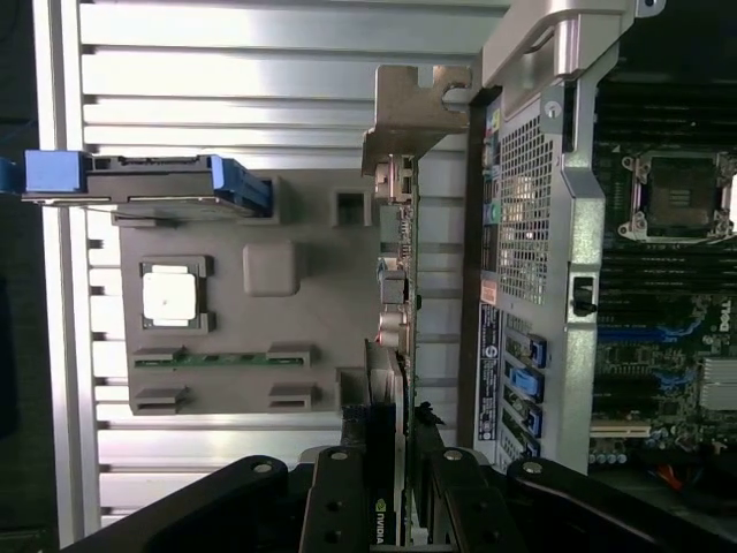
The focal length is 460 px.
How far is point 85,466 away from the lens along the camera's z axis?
401mm

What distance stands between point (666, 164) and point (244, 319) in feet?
1.230

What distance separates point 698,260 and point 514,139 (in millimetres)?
210

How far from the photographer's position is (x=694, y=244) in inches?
14.81

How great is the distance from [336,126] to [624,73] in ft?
0.762

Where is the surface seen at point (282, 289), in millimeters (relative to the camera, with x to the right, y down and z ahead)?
(-46, 4, 246)

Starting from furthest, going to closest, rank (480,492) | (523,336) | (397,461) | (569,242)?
(523,336) → (569,242) → (397,461) → (480,492)

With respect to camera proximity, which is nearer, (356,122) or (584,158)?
(584,158)

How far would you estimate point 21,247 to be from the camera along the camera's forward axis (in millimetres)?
1228

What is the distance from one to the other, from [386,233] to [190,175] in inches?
7.57

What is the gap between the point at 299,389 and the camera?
38.1 cm

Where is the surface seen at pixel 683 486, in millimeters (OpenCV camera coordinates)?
(248, 161, 352)

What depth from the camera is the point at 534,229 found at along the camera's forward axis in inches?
10.68

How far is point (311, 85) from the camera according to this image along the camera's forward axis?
14.88 inches

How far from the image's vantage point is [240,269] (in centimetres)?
38.2

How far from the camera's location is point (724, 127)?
1.209ft

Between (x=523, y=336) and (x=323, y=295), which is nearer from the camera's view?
(x=523, y=336)
